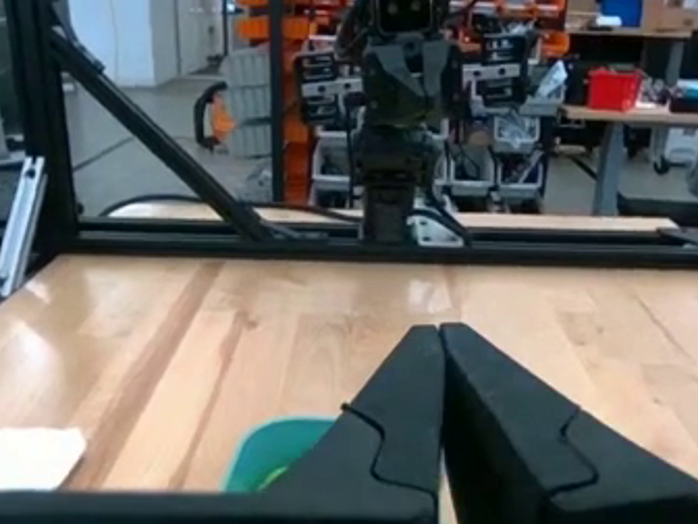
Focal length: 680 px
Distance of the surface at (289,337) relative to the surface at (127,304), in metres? 0.162
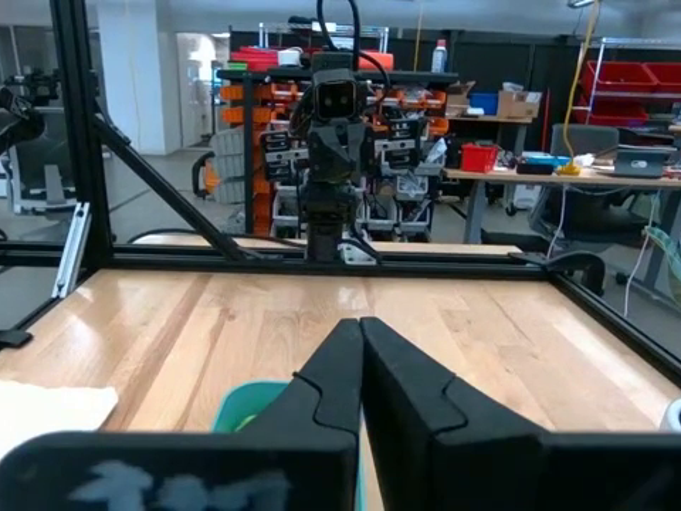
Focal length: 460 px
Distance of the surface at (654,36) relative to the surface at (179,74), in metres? 4.281
